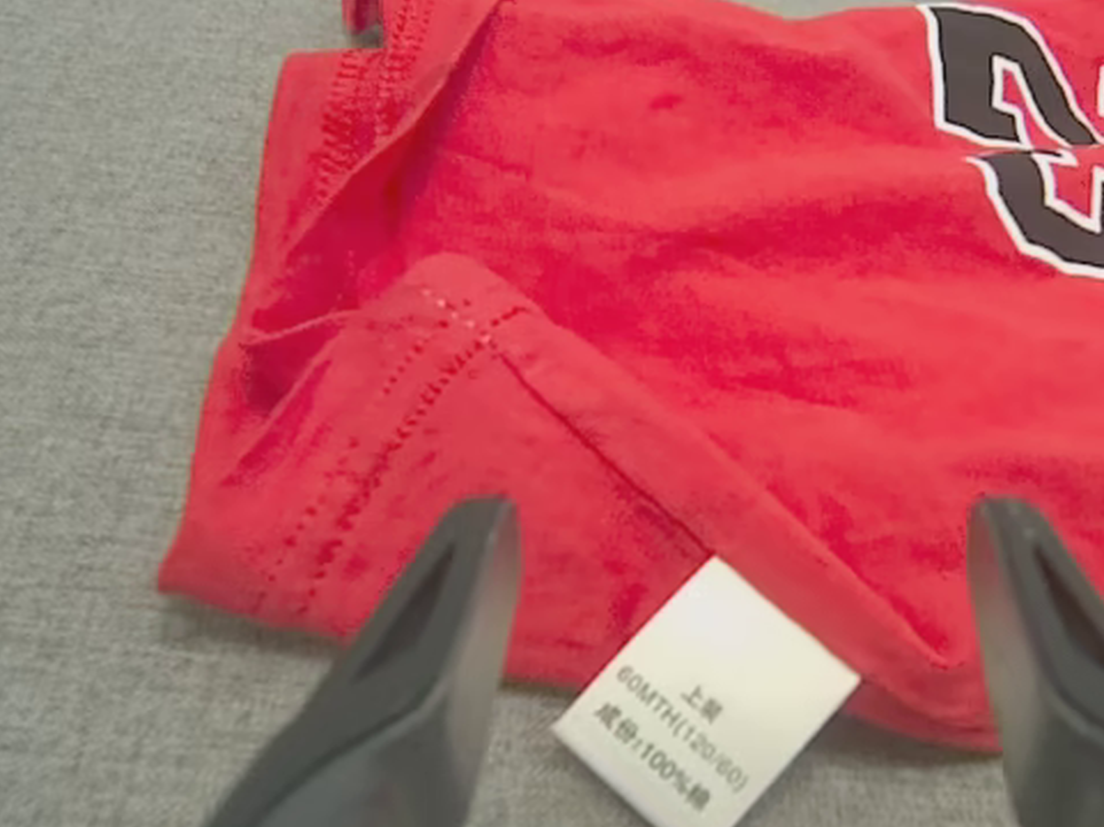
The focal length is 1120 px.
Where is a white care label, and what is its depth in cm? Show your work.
Pixel: (694, 717)
Edge pixels: (624, 797), (784, 616)
Apparent span = √((784 − 624)² + (797 − 616)²) = 242 px
Actual span ≈ 3.1 cm
Distance from the camera = focal length × actual span / apparent span = 1120 × 3.1 / 242 = 14.3 cm
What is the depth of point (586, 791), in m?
0.146
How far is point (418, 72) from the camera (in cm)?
19.9
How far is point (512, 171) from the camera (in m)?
0.201
